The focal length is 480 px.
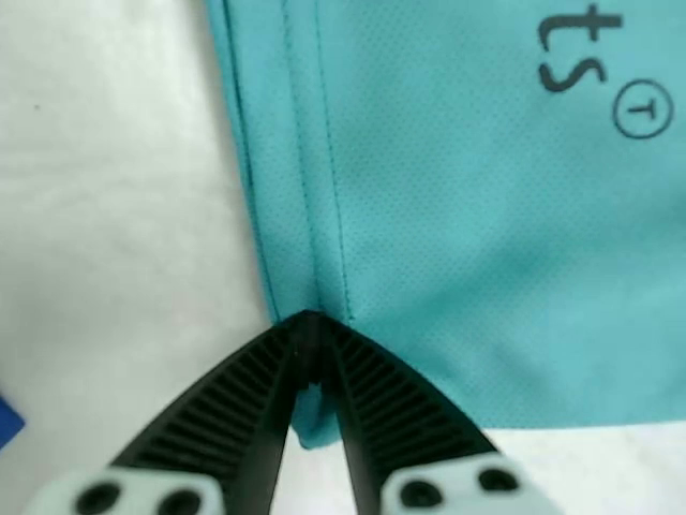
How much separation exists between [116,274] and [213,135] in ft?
0.14

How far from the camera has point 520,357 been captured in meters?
0.13

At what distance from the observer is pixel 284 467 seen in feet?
0.45

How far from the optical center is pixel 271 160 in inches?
4.42

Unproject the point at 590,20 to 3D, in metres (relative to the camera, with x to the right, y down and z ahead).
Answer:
(0.056, -0.054, 0.110)

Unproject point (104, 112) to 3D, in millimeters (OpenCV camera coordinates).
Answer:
(-53, -32, 108)

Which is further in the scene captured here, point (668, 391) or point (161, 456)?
point (668, 391)

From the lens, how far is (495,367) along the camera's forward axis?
0.417 feet

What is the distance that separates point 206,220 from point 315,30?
0.05m

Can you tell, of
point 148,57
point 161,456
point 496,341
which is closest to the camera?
point 161,456

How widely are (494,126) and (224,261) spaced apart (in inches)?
2.85

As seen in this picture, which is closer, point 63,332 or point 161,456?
point 161,456

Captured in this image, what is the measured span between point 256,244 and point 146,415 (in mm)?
59

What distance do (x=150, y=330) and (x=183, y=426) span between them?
0.04 m

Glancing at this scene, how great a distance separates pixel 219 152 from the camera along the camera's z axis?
0.11 metres

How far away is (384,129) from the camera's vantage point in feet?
0.38

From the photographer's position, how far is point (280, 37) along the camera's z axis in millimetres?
107

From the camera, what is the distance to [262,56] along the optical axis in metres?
0.11

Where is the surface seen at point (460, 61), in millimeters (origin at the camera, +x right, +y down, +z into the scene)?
(27, -45, 112)

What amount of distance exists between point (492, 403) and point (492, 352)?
0.01 meters

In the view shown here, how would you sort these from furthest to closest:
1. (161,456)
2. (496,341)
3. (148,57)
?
(496,341) → (148,57) → (161,456)

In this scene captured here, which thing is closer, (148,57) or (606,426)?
(148,57)

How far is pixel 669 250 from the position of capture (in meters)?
0.12
